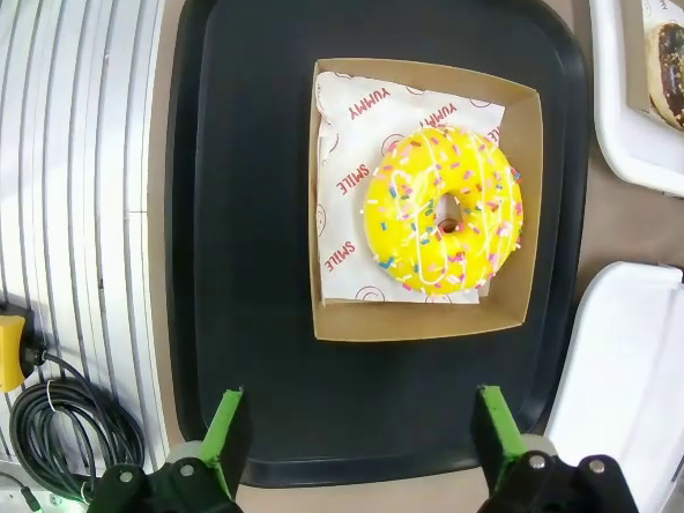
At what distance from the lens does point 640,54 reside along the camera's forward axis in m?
0.236

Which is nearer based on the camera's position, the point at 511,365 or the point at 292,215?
the point at 292,215

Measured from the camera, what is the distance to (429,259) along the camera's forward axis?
0.215 metres

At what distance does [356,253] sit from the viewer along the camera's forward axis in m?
0.240

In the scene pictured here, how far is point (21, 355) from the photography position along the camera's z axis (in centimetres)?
31.6

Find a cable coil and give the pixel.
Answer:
(69, 426)

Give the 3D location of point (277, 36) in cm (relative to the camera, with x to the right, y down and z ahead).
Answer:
(-3.7, -12.7, 21.6)

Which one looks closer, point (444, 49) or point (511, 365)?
point (444, 49)

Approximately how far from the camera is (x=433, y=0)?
8.89 inches

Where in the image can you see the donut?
[444, 212]

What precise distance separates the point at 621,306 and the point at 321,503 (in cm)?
28.1

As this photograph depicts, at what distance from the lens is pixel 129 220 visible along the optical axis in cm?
34.4

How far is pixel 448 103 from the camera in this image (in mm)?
233

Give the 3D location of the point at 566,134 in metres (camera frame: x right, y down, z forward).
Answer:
(0.158, -0.087, 0.256)

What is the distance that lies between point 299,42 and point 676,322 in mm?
413

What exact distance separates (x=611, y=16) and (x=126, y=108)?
0.410 meters

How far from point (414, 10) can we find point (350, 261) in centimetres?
16.1

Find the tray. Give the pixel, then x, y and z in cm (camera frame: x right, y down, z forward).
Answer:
(247, 214), at (-5.4, -2.4, 23.2)

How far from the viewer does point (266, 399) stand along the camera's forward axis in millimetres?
254
